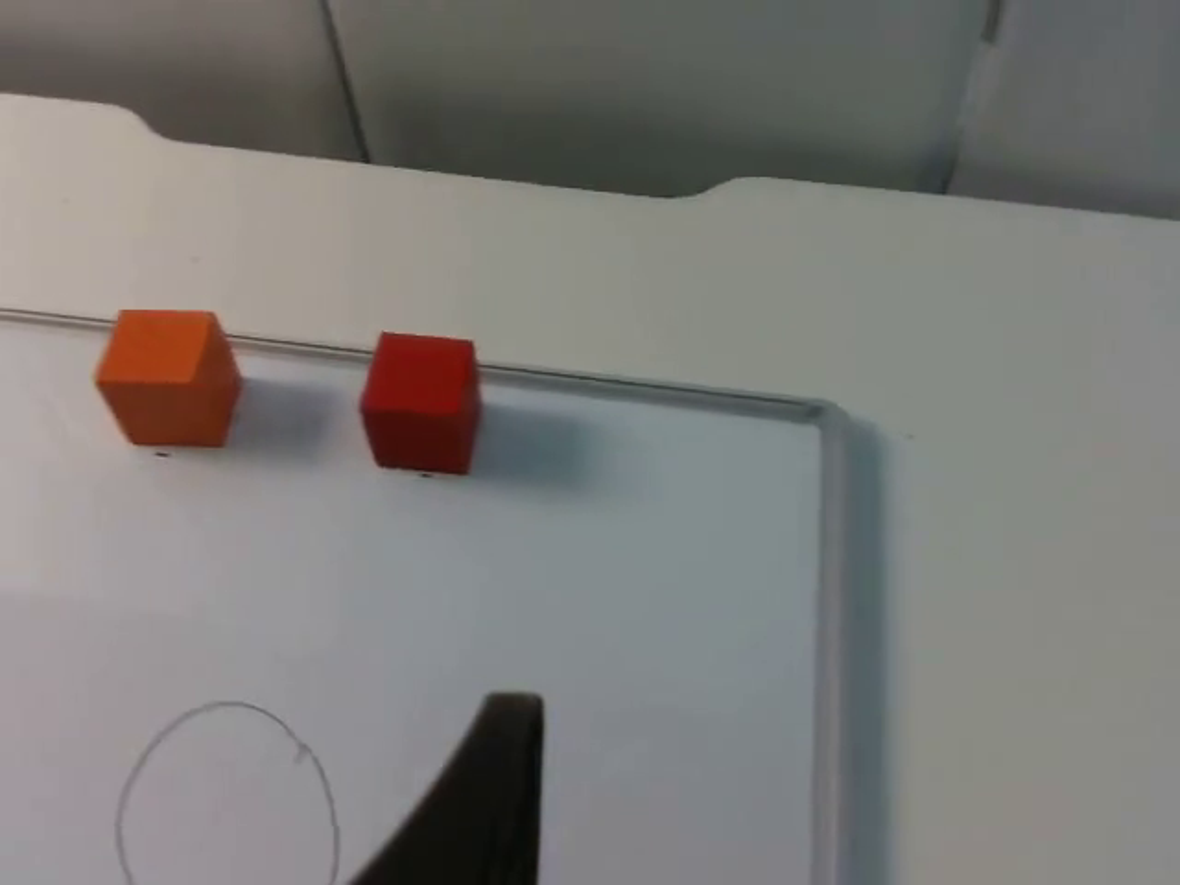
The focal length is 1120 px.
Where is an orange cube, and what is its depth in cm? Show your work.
Location: (170, 382)
Edges: (96, 377), (240, 377)
Size in the image = 240 - 96 = 144 px
True size ~ 7.3 cm
Depth = focal length * true size / size in the image = 1120 * 7.3 / 144 = 56.8 cm
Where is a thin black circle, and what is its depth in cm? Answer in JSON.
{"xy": [170, 729], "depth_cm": 50.0}
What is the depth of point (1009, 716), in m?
0.50
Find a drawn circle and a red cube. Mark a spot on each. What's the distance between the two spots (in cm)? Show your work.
Drawn circle: pixel (227, 802), depth ~ 48.1 cm
Red cube: pixel (419, 401), depth ~ 53.4 cm
Gap in the image plane ~ 18.9 cm
Depth gap = 53.4 - 48.1 = 5.3 cm
Distance = sqrt(gap in the image plane**2 + depth gap**2) = sqrt(18.9**2 + 5.3**2) = 19.6 cm
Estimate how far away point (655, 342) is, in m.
0.63
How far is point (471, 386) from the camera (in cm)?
55.4
